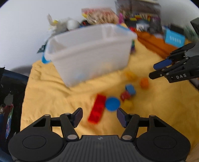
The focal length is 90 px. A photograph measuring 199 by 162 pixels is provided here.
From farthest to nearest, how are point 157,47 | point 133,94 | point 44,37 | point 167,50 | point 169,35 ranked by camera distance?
point 44,37
point 157,47
point 167,50
point 169,35
point 133,94

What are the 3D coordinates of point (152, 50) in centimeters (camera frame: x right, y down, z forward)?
(27.9, -20.1, 40.1)

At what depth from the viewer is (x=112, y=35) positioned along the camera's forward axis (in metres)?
0.342

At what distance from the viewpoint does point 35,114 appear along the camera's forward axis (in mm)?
213

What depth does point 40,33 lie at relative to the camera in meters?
0.525

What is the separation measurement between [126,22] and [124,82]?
61.0cm

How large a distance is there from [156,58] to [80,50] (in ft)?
1.076

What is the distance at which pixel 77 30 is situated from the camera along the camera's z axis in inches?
11.64

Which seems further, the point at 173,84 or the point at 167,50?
the point at 167,50

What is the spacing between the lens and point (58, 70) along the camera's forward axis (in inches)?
9.04

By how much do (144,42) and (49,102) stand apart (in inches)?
21.11

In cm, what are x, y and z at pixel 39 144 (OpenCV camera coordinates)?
(-4.0, 3.7, 4.4)

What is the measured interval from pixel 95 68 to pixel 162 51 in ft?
1.126

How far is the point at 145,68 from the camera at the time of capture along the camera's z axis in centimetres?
30.4

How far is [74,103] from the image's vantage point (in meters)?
0.234

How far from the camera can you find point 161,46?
337 mm

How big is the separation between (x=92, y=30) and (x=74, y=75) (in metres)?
0.206

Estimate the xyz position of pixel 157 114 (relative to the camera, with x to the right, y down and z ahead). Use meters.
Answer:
(0.142, 0.063, 0.186)

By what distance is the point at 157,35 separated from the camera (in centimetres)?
34.7

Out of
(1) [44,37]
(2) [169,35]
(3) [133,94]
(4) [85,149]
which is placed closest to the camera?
(4) [85,149]

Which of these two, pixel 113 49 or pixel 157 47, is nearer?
pixel 113 49

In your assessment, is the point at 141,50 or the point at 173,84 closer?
the point at 173,84

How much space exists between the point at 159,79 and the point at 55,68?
1.052 ft
